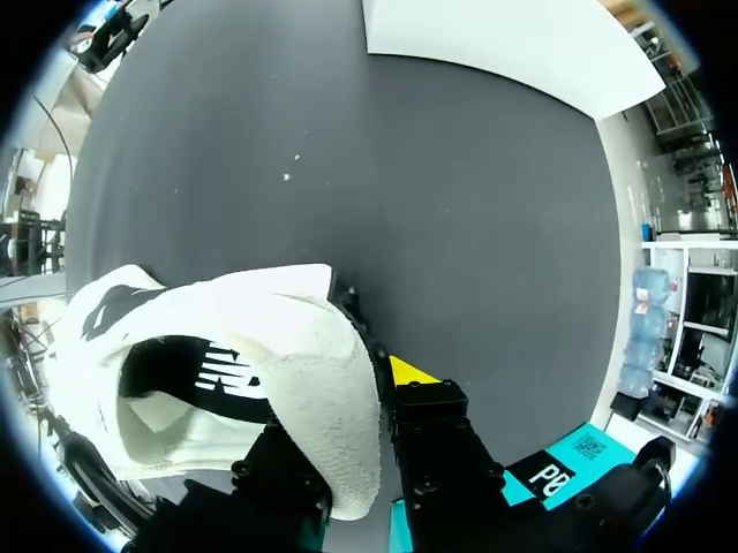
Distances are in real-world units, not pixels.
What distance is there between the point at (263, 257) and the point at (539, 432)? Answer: Roughly 31.0 cm in a straight line.
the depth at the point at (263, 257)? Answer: It's roughly 14.3 cm from the lens.
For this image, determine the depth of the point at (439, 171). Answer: 15.1 cm, roughly.
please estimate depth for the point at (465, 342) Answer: Approximately 15.8 cm.
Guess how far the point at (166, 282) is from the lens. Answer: It's about 13.5 cm away.
